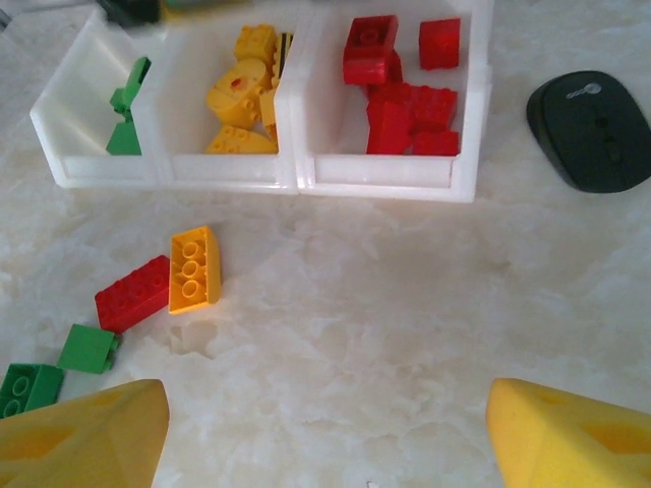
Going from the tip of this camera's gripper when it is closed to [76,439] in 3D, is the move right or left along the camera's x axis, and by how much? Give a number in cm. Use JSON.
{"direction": "left", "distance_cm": 4.1}

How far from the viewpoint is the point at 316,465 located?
23.5 cm

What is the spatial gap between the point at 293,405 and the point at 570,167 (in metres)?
0.233

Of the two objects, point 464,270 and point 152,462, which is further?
point 464,270

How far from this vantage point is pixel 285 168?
0.926 feet

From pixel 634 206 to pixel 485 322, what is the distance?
0.121 meters

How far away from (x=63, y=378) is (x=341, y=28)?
0.348 meters

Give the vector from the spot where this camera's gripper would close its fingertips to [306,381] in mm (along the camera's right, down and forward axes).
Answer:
(-13, 51, 165)

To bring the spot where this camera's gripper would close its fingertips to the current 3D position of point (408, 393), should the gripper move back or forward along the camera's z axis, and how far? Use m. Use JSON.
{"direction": "forward", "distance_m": 0.146}

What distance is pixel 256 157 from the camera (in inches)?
11.43

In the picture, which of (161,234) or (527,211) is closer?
(527,211)

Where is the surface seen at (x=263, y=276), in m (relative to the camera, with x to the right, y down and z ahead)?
(-0.046, 0.021, 0.301)

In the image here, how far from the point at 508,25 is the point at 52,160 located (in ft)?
1.373

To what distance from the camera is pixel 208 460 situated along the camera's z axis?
25.3cm

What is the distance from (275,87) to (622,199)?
10.55 inches

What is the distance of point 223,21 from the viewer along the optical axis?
0.362m

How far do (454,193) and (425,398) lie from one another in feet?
0.414

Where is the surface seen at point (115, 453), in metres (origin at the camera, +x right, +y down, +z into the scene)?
(-0.038, 0.037, 0.072)

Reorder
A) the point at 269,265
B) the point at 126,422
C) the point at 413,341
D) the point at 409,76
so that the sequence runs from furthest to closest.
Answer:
the point at 409,76
the point at 269,265
the point at 413,341
the point at 126,422

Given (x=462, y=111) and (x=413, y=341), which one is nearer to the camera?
(x=413, y=341)

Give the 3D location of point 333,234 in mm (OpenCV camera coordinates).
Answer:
(5, -10, 300)

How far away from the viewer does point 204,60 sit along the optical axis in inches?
13.74

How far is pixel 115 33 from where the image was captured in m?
0.399

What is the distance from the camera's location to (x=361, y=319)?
26.6 cm

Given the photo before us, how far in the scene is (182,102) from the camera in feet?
1.069

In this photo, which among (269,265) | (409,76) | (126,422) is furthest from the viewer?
(409,76)

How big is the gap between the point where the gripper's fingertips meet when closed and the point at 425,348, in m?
0.168
